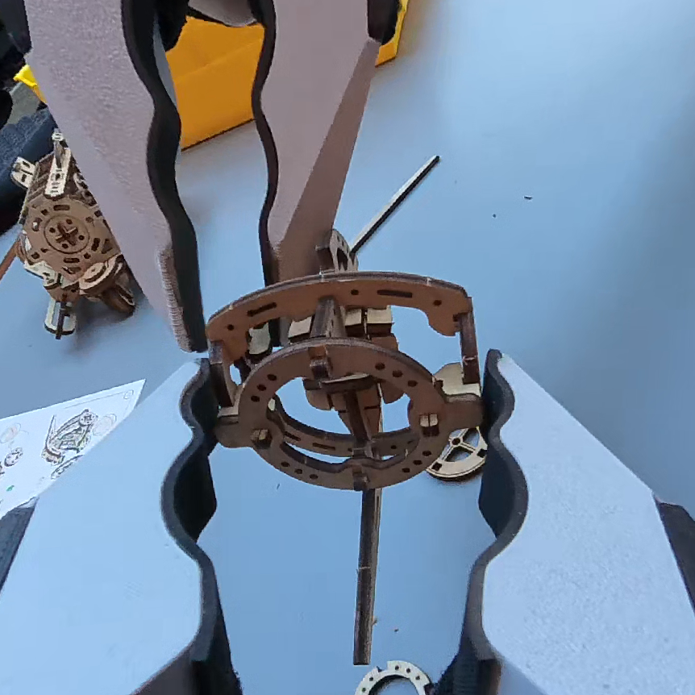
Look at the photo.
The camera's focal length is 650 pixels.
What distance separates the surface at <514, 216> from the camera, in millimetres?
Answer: 305 millimetres
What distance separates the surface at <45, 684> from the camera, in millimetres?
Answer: 65 millimetres
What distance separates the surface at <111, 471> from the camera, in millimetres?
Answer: 98 millimetres
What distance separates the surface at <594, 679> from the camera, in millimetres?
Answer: 64 millimetres
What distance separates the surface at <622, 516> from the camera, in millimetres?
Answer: 87 millimetres
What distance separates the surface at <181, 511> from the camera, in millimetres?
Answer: 95 millimetres
